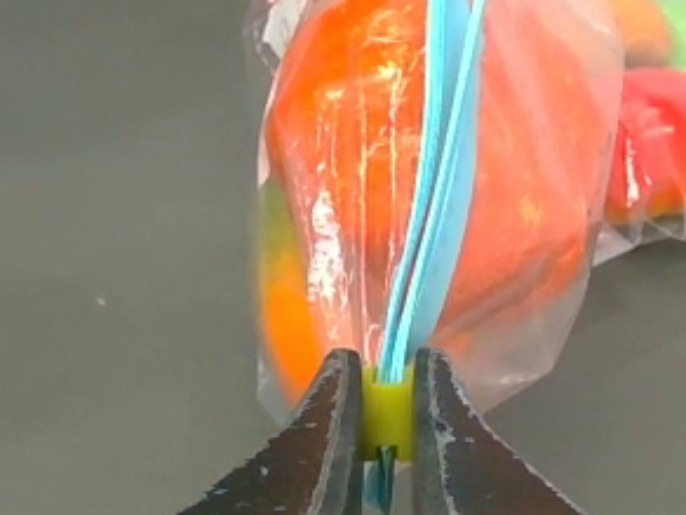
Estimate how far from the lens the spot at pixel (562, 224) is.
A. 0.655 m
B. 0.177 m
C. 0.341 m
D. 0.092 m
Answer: B. 0.177 m
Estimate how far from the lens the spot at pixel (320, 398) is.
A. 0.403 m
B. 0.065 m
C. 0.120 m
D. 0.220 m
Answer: C. 0.120 m
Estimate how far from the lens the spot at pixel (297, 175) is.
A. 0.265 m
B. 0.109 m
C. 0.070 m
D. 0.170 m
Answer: D. 0.170 m
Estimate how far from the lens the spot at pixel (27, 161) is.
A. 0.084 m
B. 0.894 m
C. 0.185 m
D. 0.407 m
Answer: D. 0.407 m
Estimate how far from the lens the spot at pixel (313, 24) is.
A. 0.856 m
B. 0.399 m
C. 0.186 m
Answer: C. 0.186 m
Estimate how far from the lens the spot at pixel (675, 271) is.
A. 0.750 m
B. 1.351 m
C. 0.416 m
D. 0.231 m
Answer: C. 0.416 m
